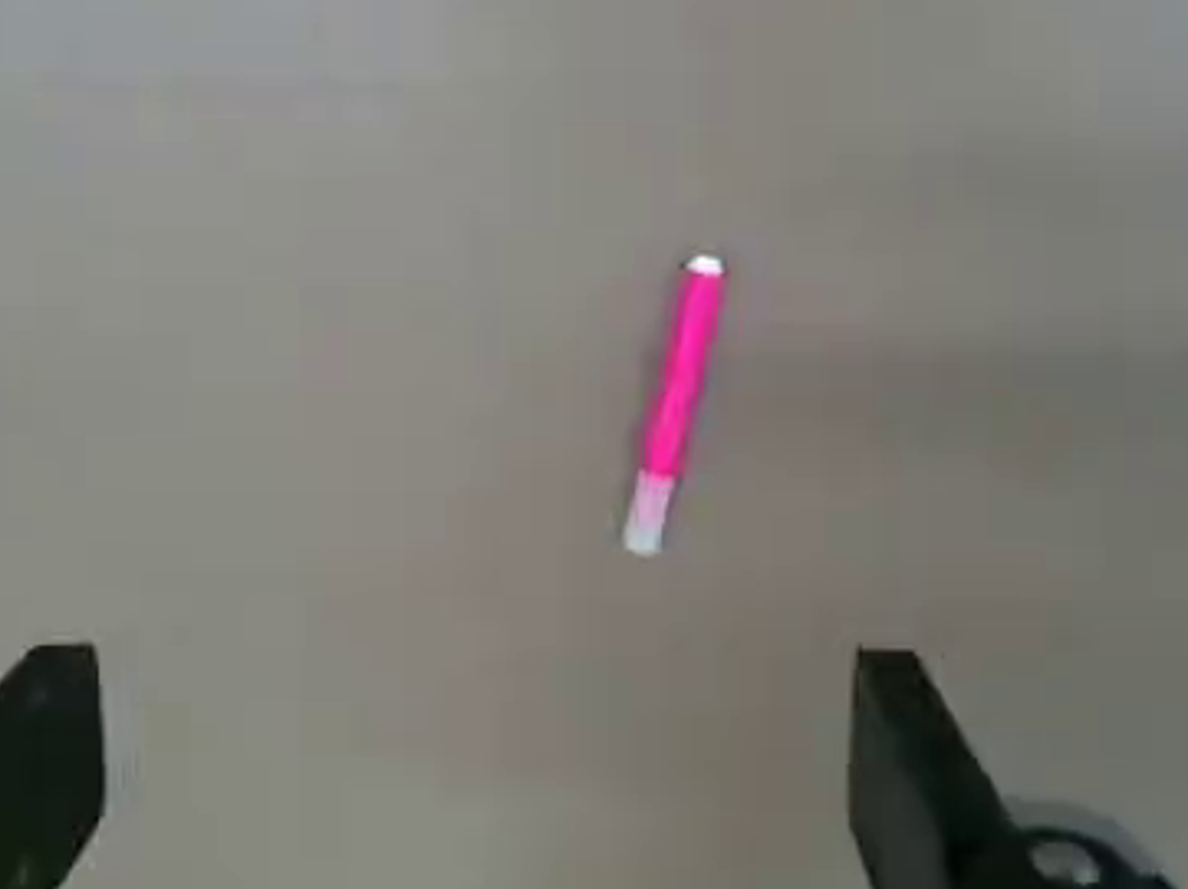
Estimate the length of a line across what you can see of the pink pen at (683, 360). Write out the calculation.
Real size ~ 13.6 cm
Endpoints: (638, 555), (709, 254)
Size in pixels = sqrt((709 - 638)**2 + (555 - 254)**2) = 309 px
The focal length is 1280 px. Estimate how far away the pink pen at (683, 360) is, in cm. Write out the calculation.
Depth = focal length * real size / size in pixels = 1280 * 13.6 / 309 = 56.3 cm
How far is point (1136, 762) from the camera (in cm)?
56.7
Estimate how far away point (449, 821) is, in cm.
59.0
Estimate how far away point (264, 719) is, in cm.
58.9
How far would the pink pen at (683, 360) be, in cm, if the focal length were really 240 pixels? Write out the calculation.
Depth = focal length * real size / size in pixels = 240 * 13.6 / 309 = 10.6 cm
